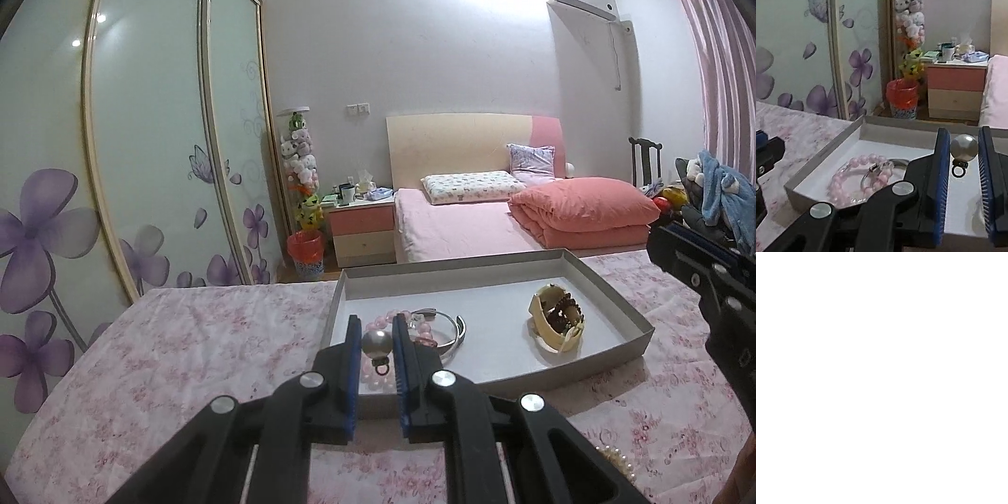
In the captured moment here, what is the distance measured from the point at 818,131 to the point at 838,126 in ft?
0.131

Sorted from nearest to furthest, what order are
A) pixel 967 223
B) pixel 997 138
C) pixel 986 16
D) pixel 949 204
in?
pixel 967 223
pixel 949 204
pixel 997 138
pixel 986 16

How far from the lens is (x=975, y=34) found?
2001 mm

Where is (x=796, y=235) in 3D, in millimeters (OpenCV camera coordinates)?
(-27, 32, 73)

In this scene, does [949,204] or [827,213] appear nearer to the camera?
[827,213]

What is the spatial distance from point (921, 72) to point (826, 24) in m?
0.904

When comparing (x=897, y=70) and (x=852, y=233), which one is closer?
(x=852, y=233)

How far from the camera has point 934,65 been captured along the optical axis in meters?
1.919

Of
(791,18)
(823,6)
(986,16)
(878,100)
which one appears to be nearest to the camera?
(791,18)

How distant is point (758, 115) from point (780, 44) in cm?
78.6

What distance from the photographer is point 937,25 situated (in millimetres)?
2105

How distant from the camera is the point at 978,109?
6.251ft

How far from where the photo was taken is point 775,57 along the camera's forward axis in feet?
4.005

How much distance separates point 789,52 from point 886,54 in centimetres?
115.6

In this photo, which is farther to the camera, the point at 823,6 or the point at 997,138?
the point at 823,6

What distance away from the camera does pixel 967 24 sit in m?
1.992

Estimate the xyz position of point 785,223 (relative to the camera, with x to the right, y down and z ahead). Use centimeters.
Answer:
(-11.9, 11.6, 28.8)

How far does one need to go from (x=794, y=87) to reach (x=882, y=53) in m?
1.048

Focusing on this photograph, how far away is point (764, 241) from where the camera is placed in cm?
26.1

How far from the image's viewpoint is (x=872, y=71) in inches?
83.30

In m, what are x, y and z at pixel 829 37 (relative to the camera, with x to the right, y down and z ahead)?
(-0.341, -0.514, 1.574)

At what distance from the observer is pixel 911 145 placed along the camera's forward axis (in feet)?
1.361

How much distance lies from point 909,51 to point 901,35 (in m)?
0.149
